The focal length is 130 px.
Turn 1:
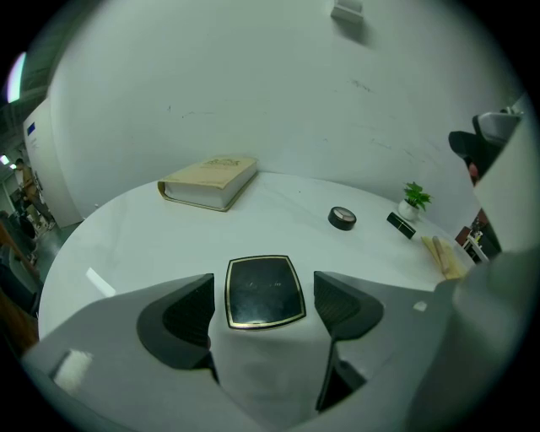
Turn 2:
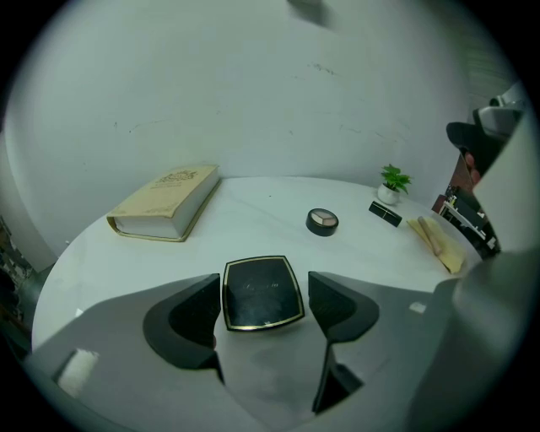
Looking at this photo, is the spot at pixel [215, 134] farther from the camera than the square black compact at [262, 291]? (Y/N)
Y.
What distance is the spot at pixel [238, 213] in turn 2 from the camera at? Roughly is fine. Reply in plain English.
Close to 22 cm.
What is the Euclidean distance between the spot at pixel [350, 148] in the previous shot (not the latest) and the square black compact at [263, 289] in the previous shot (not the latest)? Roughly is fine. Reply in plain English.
Around 44 cm.
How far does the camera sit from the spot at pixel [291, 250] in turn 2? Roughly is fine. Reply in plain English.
Roughly 16 cm from the viewpoint.
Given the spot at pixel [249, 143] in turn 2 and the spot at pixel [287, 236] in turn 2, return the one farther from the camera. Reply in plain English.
I think the spot at pixel [249, 143] in turn 2.
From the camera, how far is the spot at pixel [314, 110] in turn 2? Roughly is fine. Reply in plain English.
Maybe 27 cm.
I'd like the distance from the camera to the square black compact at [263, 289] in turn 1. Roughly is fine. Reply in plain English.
Looks like 10 cm.
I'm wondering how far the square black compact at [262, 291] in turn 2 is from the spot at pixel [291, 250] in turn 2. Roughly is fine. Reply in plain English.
Somewhere around 7 cm.
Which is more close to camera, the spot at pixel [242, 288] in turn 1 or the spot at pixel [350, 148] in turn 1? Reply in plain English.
The nearer one is the spot at pixel [242, 288] in turn 1.
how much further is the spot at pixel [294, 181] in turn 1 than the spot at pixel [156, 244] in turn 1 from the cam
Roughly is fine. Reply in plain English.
By about 21 cm.
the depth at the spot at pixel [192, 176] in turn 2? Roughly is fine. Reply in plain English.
It's roughly 24 cm from the lens.
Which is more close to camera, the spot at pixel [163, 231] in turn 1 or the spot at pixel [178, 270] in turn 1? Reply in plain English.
The spot at pixel [178, 270] in turn 1 is the nearer one.
